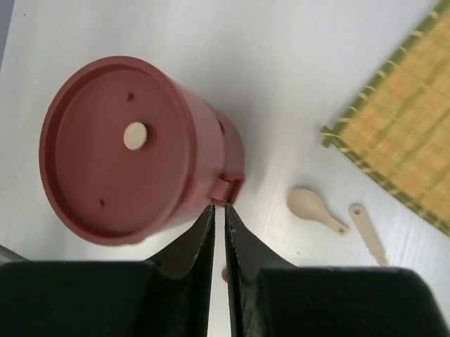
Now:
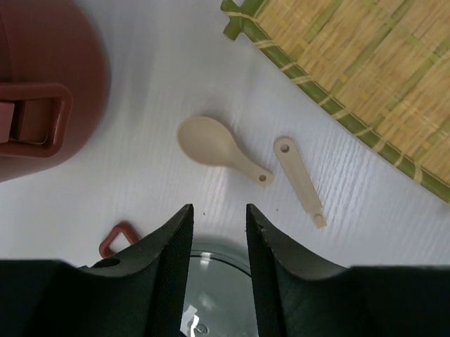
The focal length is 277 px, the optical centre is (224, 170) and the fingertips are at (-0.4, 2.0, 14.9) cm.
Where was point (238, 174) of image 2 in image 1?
[324, 227]
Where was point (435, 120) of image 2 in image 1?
out of view
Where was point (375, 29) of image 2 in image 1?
[413, 142]
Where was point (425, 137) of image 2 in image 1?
out of view
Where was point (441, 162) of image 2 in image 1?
out of view
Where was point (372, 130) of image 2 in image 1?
[417, 203]
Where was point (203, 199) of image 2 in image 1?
[299, 242]
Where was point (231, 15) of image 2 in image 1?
[326, 134]
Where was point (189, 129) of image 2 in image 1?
[294, 196]
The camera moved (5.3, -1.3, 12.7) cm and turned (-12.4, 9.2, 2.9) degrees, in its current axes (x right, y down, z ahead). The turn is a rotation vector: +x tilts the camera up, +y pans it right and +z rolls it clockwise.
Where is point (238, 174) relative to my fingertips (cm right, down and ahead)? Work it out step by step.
Same point in image 1: (324, 227)
Lens distortion: small
With the camera's turn undone = (324, 227) rotated by (12.4, -9.2, -2.9) degrees = (276, 161)
Disparity in x = 276 − 238 = 38 px
Pixels from centre = 276 − 224 = 52 px
Depth = (focal length × move right − pixels from centre × move ahead) / disparity = (277 × 5.3 − 52 × 12.7) / 38 = (1468.1 − 660.4) / 38 = 807.7 / 38 = 21.3 cm
Right of the camera = (x − centre x) × depth / focal length = (238 − 224) × 21.3 / 277 = 1.1 cm
Down from the camera = (y − centre y) × depth / focal length = (174 − 170) × 21.3 / 277 = 0.3 cm
From the fingertips = (right, down, depth) − fingertips = (1.1, 0.3, 21.3) − (-0.4, 2.0, 14.9) = (1.5, -1.7, 6.4) cm
Between the fingers? no
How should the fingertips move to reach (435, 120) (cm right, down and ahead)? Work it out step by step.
Same point in image 1: out of view, so can't triangulate
Estimated depth ≈ 17.3 cm
Right of the camera ≈ 13.4 cm
Down from the camera ≈ -3.2 cm
From the fingertips = (right, down, depth) − fingertips = (13.4, -3.2, 17.3) − (-0.4, 2.0, 14.9) = (13.8, -5.2, 2.4) cm
Between the fingers? no
